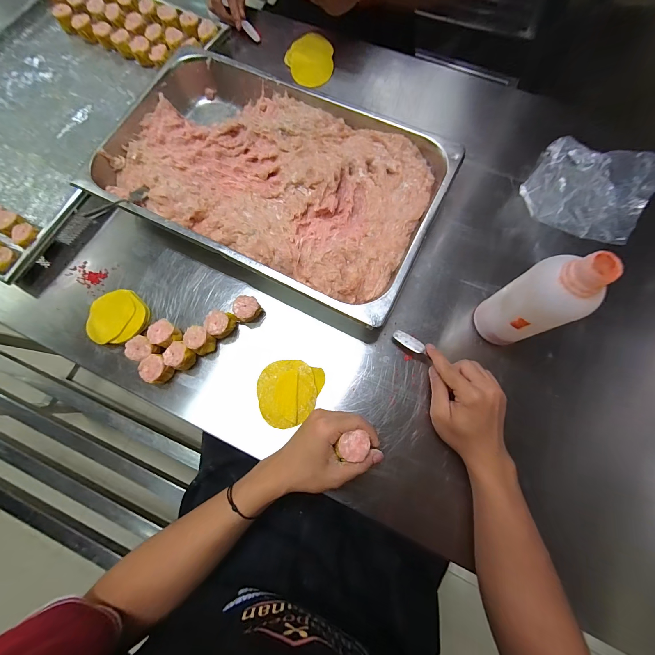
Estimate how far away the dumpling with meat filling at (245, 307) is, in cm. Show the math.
Opposite edges: (231, 310), (263, 310)
Real size ≈ 4.7 cm
Size in pixels = 263 - 231 = 32 px
Focal length ≈ 290 px
Depth = focal length · real size / size in pixels = 290 · 4.7 / 32 = 42.6 cm
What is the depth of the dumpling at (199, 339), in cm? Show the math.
Opposite edges: (188, 327), (212, 352)
Real size ≈ 5.1 cm
Size in pixels = √((212 - 188)² + (352 - 327)²) = 35 px
Depth = focal length · real size / size in pixels = 290 · 5.1 / 35 = 42.3 cm
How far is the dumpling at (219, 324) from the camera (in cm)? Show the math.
Opposite edges: (206, 315), (233, 331)
Real size ≈ 4.6 cm
Size in pixels = √((233 - 206)² + (331 - 315)²) = 31 px
Depth = focal length · real size / size in pixels = 290 · 4.6 / 31 = 43.0 cm
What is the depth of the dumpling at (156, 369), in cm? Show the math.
Opposite edges: (137, 369), (174, 369)
Real size ≈ 5.2 cm
Size in pixels = 174 - 137 = 37 px
Depth = focal length · real size / size in pixels = 290 · 5.2 / 37 = 40.8 cm
